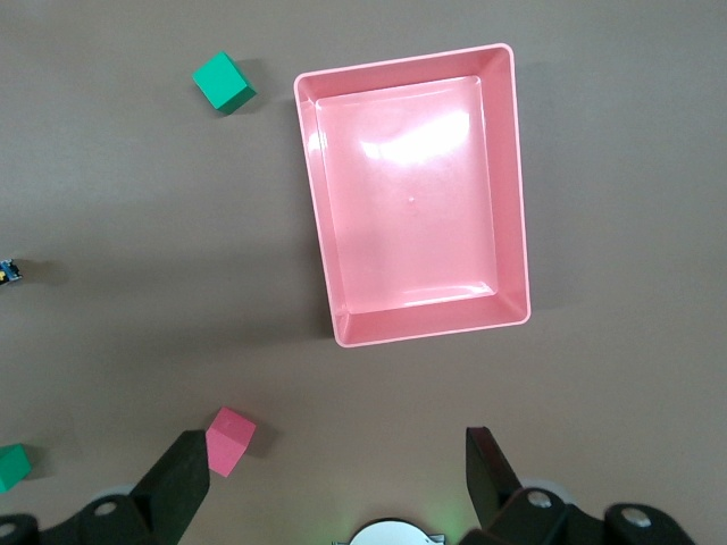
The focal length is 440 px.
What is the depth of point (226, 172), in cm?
59.6
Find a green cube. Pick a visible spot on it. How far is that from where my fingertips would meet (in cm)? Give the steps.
Where the fingertips would meet: at (337, 434), depth: about 16.4 cm
Green cube: at (220, 80), depth: about 52.7 cm
Forward = object depth - fingertip depth = 52.7 - 16.4 = 36.3 cm
Right of the fingertips: about -16.4 cm
Down from the fingertips: about -29.4 cm
Total distance = sqrt(forward^2 + right^2 + down^2) = sqrt(36.3^2 + (-16.4)^2 + (-29.4)^2) = 49.5 cm
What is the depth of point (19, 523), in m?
0.097
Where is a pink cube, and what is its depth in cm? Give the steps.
Position in the image: (231, 432)
Edge pixels: (206, 431), (244, 453)
Size in pixels = sqrt((244 - 206)^2 + (453 - 431)^2) = 44 px
Physical size: about 6.2 cm
Distance = focal length * physical size / size in pixels = 440 * 6.2 / 44 = 62.0 cm
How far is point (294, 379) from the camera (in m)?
0.666
